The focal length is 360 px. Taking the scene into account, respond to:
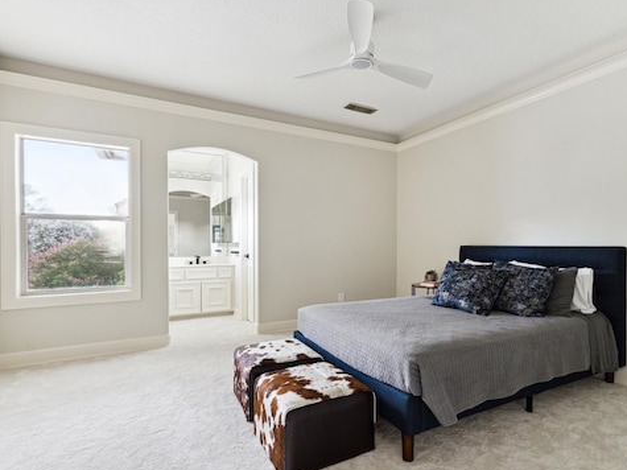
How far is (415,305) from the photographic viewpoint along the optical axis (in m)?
3.11

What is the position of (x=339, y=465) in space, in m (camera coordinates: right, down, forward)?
(0.14, 1.18, 1.78)

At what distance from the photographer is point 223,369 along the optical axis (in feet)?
10.9

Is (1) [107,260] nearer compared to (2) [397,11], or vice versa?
(2) [397,11]

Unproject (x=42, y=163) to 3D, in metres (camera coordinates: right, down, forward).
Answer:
(-2.58, -0.68, 3.80)

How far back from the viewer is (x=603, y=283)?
274 centimetres

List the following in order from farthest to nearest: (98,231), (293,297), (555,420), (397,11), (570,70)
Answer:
(293,297), (98,231), (570,70), (397,11), (555,420)

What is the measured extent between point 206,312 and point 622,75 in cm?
583

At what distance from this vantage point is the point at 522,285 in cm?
275

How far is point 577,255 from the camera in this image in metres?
2.96

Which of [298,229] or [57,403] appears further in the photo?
[298,229]

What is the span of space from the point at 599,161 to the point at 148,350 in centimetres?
472

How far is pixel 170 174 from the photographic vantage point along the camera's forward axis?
6.46 metres

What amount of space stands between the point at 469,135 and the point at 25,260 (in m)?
4.84

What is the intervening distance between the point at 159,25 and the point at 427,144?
3389 millimetres

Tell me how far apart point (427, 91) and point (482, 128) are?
0.80 meters

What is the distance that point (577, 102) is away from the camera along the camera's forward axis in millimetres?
3104

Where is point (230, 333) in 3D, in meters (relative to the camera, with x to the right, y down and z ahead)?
(-1.04, 1.27, 4.66)

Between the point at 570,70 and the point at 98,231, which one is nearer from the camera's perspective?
the point at 570,70

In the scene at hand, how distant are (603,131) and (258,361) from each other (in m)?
3.38

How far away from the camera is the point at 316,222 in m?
4.93

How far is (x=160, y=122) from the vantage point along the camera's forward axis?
4146 mm

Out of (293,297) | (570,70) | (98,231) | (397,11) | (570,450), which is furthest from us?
(293,297)
